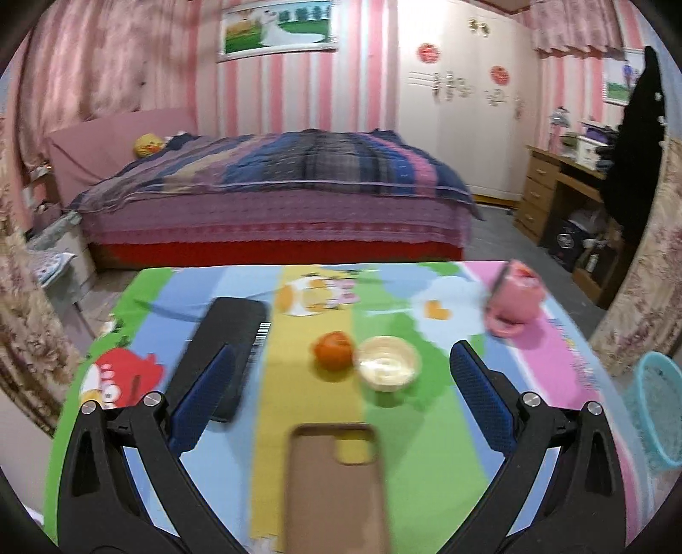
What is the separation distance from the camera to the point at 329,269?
0.38 m

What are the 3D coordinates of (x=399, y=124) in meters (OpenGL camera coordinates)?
(0.508, 1.274, -1.994)

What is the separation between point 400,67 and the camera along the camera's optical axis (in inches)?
67.43

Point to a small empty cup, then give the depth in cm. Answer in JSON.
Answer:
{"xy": [388, 362], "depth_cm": 25.0}

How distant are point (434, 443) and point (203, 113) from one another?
3358mm

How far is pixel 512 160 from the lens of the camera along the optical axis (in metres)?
2.10

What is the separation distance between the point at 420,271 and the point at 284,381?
255 mm

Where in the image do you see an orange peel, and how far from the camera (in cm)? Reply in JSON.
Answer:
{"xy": [333, 350], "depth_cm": 24.8}

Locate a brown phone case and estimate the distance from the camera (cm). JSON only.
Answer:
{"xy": [336, 481], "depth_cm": 15.7}

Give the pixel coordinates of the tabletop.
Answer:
(567, 353)

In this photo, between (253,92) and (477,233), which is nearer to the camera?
(477,233)

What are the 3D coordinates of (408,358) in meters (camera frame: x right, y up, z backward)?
(0.068, -0.087, -0.250)

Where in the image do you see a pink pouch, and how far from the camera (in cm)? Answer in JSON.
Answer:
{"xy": [514, 298], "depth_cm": 27.2}

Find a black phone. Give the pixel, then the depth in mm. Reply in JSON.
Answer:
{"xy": [239, 341], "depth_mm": 259}

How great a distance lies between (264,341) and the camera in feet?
0.92

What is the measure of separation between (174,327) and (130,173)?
1.59 meters

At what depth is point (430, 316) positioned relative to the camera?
31.6cm

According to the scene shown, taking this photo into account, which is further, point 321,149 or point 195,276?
point 321,149

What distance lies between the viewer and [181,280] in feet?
1.18

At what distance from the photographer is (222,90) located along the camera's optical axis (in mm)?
2213

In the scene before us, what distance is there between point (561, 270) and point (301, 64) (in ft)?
9.92

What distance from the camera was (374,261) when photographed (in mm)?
1106
